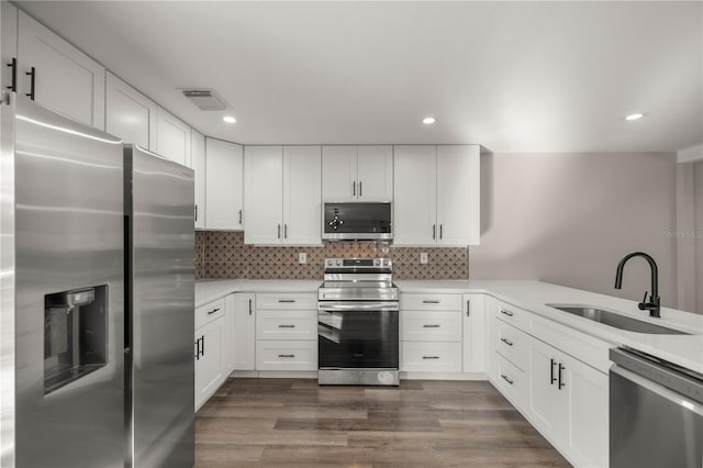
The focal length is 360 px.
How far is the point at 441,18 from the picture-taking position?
1.58 m

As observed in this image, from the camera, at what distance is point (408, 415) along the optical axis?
275 centimetres

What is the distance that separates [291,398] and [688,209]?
4.52 m

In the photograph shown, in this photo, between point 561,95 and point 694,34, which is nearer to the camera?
point 694,34

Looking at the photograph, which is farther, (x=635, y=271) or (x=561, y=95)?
(x=635, y=271)

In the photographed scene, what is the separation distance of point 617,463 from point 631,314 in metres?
0.88

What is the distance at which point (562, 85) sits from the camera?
224cm

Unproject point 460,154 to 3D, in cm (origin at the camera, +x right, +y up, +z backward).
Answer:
(114, 83, -376)

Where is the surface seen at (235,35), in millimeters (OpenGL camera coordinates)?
(-553, 946, -1725)

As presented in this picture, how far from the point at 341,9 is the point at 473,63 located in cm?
85

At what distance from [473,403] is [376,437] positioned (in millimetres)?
985

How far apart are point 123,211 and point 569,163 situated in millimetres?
4227

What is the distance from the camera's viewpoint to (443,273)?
159 inches

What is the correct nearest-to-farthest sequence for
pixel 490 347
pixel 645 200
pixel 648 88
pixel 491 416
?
pixel 648 88
pixel 491 416
pixel 490 347
pixel 645 200

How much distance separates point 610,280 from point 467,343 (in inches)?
72.3

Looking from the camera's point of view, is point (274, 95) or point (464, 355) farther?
point (464, 355)

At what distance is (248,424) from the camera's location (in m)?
2.62

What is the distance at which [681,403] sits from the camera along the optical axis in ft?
4.47

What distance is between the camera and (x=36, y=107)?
3.13 feet

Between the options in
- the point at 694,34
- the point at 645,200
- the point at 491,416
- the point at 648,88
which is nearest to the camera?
the point at 694,34

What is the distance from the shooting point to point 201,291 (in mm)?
3127

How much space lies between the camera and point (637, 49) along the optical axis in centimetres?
183

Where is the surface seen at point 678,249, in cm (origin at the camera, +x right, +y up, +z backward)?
(353, -17, -391)
